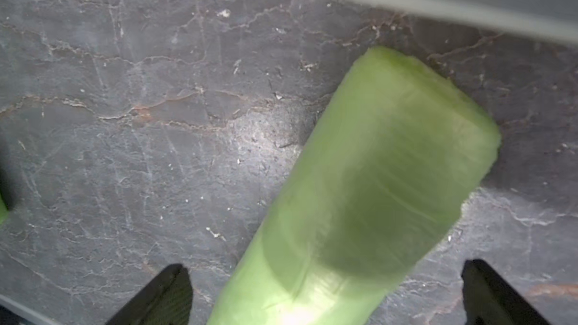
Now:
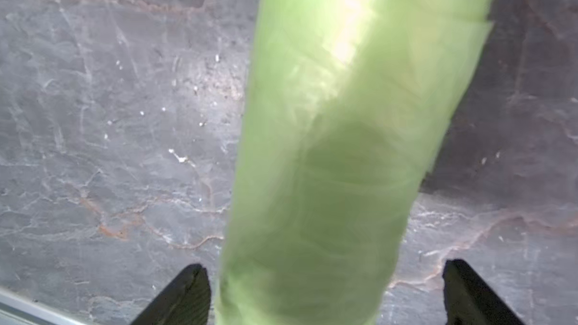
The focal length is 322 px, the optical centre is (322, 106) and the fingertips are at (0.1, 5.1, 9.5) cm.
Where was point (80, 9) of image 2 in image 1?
[145, 129]
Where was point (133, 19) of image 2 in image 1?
[179, 135]
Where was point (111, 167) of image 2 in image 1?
[165, 240]
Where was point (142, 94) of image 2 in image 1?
[186, 187]
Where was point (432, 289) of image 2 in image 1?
out of view
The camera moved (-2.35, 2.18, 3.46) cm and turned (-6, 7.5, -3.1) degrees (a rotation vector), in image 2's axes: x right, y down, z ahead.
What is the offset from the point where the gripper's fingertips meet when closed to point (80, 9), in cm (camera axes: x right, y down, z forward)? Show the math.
In image 1: (145, 129)
Lens distortion: small, but non-square pixels can throw off triangulation
Depth by eye ≈ 11.5 cm
Right of the camera ≈ -8.7 cm
Down from the camera ≈ -3.2 cm
From the fingertips = (right, down, depth) - fingertips = (-8.7, -3.2, 11.5) - (0.1, 5.1, 9.5) = (-8.8, -8.3, 2.0) cm
Between the fingers? no
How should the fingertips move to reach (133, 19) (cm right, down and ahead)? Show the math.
In image 1: (179, 135)
Lens distortion: small, but non-square pixels can throw off triangulation
Depth by eye ≈ 11.4 cm
Right of the camera ≈ -6.7 cm
Down from the camera ≈ -2.9 cm
From the fingertips = (right, down, depth) - fingertips = (-6.7, -2.9, 11.4) - (0.1, 5.1, 9.5) = (-6.8, -8.0, 1.9) cm
Between the fingers? no
